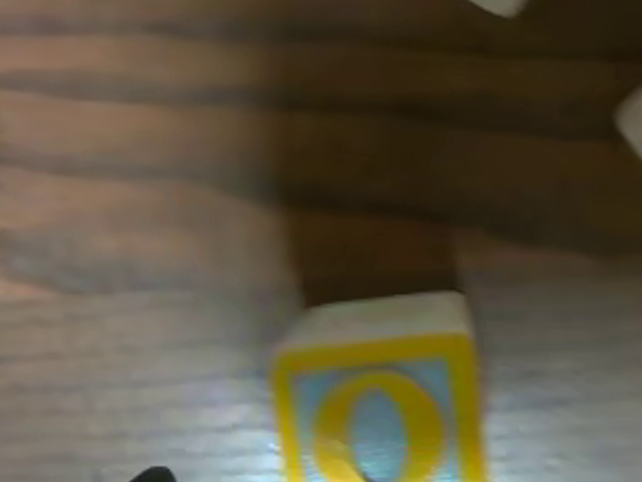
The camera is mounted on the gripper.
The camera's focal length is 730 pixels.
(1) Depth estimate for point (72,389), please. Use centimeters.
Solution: About 14.3 cm.
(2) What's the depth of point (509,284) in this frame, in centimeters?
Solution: The depth is 12.8 cm.
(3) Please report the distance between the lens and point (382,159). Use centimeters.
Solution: Close to 13.0 cm.
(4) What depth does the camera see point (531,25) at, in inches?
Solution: It's about 4.9 in away.
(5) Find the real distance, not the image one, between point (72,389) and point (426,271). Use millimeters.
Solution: Best guess: 70 mm.
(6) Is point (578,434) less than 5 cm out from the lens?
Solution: no
